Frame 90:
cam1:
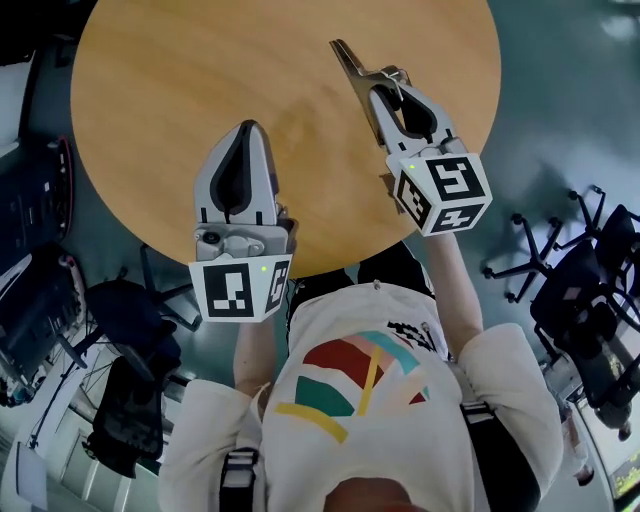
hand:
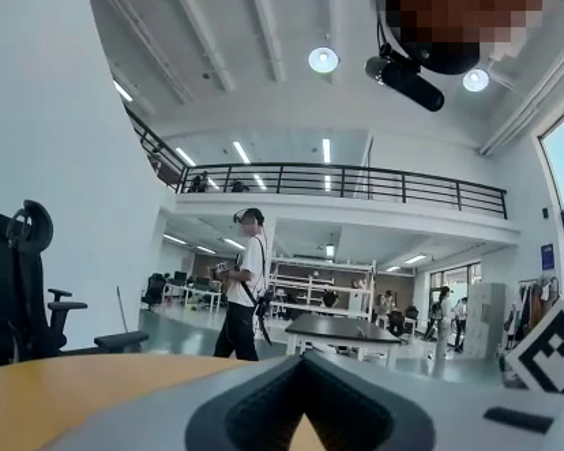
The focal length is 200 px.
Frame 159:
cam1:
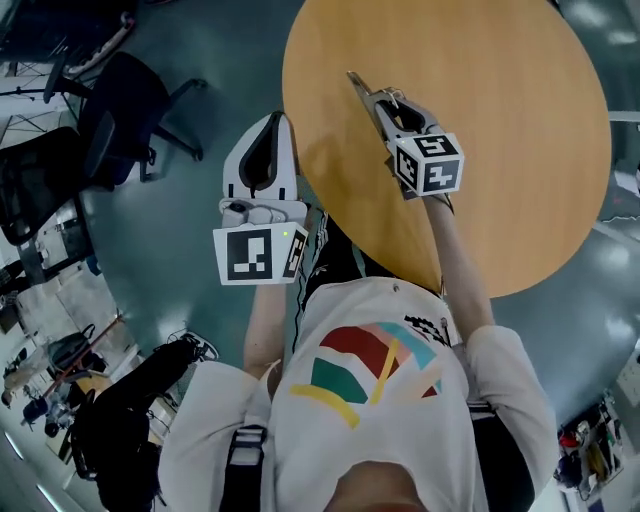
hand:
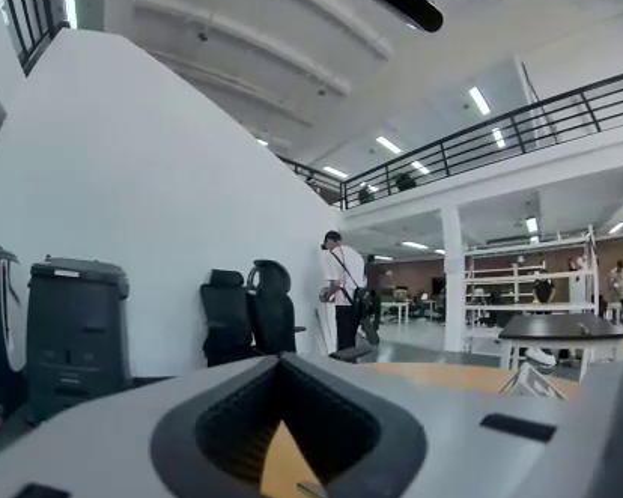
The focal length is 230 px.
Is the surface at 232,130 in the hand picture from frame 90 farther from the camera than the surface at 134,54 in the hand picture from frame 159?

Yes.

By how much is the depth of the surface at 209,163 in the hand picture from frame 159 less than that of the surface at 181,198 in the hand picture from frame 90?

2.76 metres.

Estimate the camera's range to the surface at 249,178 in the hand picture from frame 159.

2.45 metres.

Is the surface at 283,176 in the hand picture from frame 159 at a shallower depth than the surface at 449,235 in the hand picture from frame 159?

Yes.

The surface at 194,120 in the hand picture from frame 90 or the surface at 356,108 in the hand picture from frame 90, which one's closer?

The surface at 356,108 in the hand picture from frame 90.

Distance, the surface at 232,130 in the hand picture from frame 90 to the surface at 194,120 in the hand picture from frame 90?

1.39 metres.

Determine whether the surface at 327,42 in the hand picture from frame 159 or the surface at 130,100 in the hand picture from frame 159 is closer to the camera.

The surface at 130,100 in the hand picture from frame 159.

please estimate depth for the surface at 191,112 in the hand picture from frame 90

6.02 metres.

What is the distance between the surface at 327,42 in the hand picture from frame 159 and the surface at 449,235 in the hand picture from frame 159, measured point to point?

5.07 metres.

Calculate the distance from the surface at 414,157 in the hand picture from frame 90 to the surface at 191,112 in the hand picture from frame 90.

6.61 metres.

